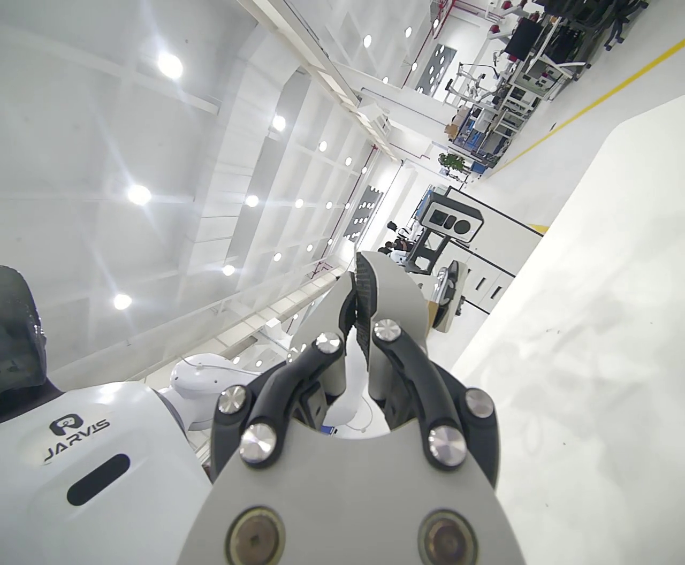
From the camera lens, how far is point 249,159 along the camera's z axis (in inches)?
167.25

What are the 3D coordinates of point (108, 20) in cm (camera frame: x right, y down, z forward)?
(-221.1, -233.2, 207.7)

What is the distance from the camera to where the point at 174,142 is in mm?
3339

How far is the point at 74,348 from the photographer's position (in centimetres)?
364.9

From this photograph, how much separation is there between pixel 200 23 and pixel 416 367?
14.500 feet

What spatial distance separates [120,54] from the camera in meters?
2.329

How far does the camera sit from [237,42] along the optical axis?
3.296 m

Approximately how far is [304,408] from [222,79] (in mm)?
4566

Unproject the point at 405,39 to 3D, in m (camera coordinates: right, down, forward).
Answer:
(1.608, -5.843, 6.267)

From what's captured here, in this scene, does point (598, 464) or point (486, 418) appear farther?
point (598, 464)

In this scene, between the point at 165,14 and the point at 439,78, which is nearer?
the point at 165,14

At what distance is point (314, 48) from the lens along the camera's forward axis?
3.580 meters

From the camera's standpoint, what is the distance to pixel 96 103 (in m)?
2.390

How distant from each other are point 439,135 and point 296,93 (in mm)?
3458

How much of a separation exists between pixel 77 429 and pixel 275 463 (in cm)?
44.2

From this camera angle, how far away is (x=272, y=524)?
51 mm

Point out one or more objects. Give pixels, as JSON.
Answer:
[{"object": "padlock", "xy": [431, 315]}]

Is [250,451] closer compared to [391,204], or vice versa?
[250,451]
